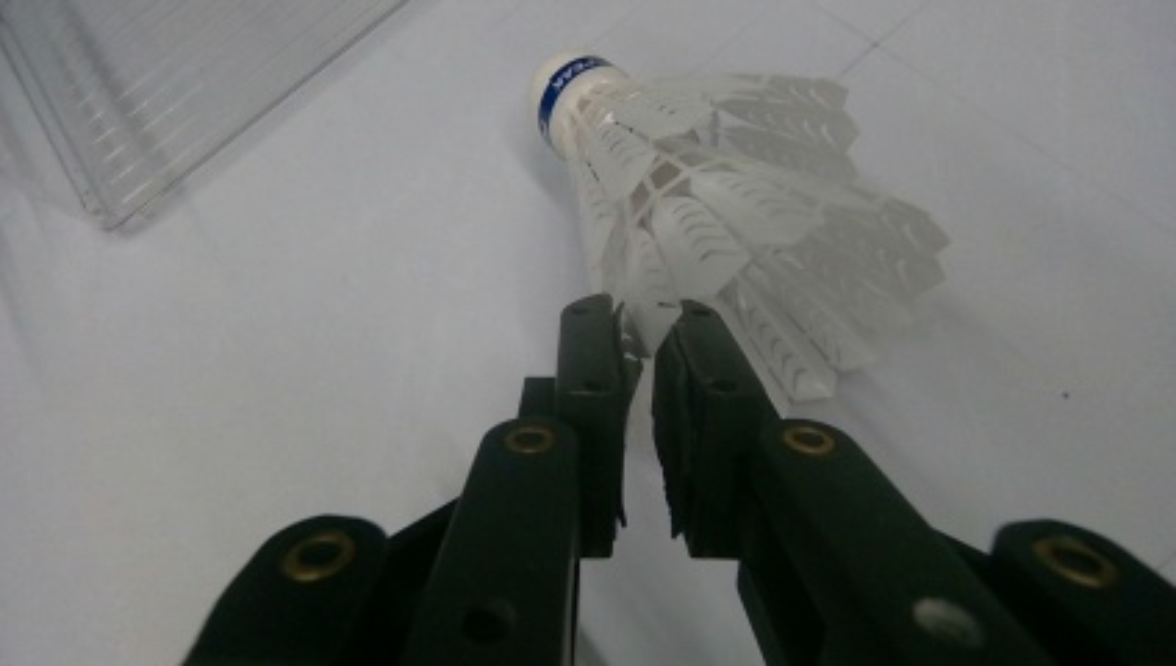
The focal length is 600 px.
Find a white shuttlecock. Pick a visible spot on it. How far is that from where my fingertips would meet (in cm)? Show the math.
Where the fingertips would meet: pixel (634, 379), depth ≈ 11.2 cm
White shuttlecock: pixel (733, 220), depth ≈ 10.3 cm
Ahead = object depth − fingertip depth = 10.3 − 11.2 = -0.9 cm
Right of the fingertips ≈ 1.6 cm
Down from the fingertips ≈ -2.8 cm
Total distance = √(ahead² + right² + down²) = √((-0.9)² + 1.6² + (-2.8)²) = 3.3 cm
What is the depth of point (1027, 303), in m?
0.131
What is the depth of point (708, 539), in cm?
8.0
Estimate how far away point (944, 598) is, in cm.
5.1
